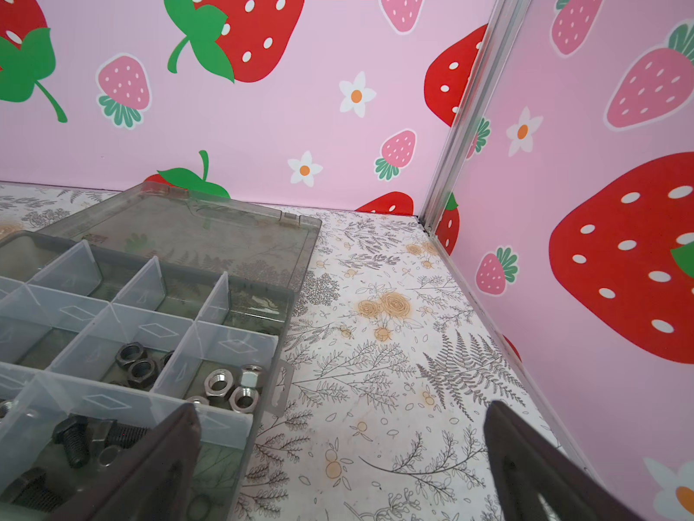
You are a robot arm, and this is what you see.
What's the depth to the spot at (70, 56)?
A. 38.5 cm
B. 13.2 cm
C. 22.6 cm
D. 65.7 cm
A
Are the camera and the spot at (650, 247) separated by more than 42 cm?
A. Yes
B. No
B
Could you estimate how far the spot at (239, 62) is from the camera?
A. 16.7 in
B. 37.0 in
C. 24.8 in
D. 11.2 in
A
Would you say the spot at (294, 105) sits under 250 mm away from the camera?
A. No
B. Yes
A
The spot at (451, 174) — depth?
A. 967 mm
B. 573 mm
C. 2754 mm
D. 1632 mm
B
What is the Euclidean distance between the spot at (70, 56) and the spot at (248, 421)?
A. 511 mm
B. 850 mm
A
